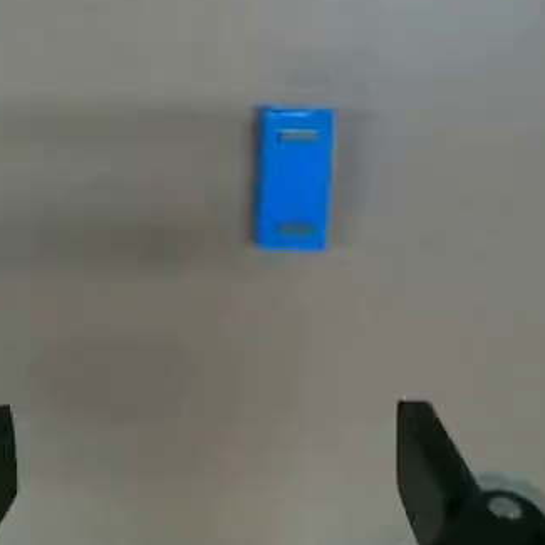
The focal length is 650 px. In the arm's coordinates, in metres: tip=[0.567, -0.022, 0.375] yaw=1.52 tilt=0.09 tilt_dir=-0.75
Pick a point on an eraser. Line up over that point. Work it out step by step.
Eraser: pixel (294, 178)
Spot straight below the gripper: (261, 171)
Offset right in the picture ~ 0.024 m
Offset up in the picture ~ -0.005 m
Picture right, in the arm's axes = (cos(yaw), sin(yaw)) = (cos(1.52), sin(1.52)) = (0.051, 0.999)
Picture up, in the arm's axes = (-sin(yaw), cos(yaw)) = (-0.999, 0.051)
Move = offset right * picture right + offset up * picture up = 0.024 * (0.051, 0.999) + (-0.005) * (-0.999, 0.051) = (0.006, 0.024) m
Target = tip + move = (0.567, -0.022) + (0.006, 0.024) = (0.573, 0.002) m
Distance to move = sqrt(0.006**2 + 0.024**2) = 0.025 m
Lined up to begin with (within 0.02 m)? 0.025 >= 0.02, so no
